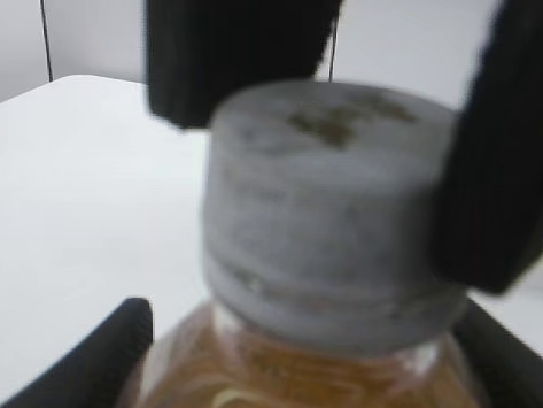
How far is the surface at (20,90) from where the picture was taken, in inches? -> Depth: 27.8 in.
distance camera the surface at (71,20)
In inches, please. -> 26.6 in, roughly.
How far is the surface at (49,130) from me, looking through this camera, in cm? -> 53.8 cm from the camera.
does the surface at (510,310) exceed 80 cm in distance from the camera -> No
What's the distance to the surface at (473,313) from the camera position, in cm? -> 10.8 cm or so.
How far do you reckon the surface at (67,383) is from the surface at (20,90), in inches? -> My estimate is 27.5 in.
